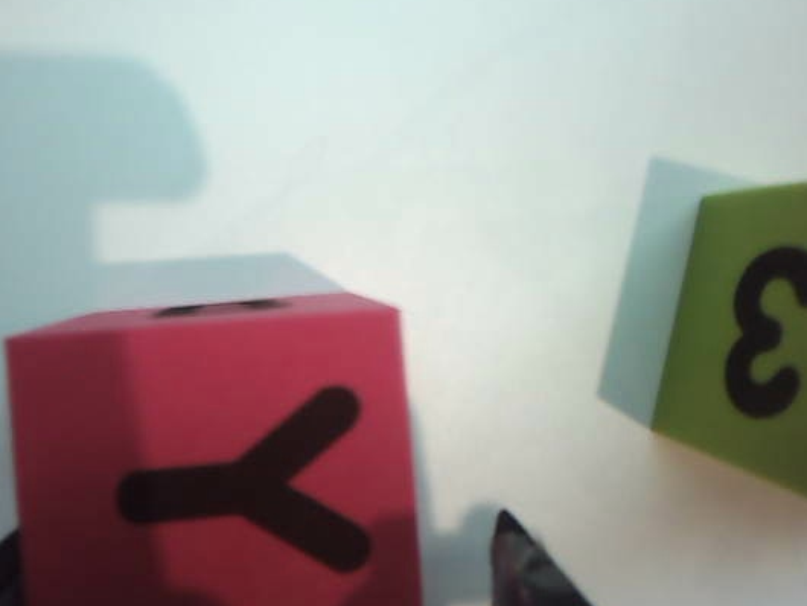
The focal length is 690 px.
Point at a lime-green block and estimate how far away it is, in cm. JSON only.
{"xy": [736, 398], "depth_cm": 12.4}
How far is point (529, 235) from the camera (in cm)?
14.5
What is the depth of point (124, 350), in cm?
8.5
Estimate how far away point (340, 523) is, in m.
0.086
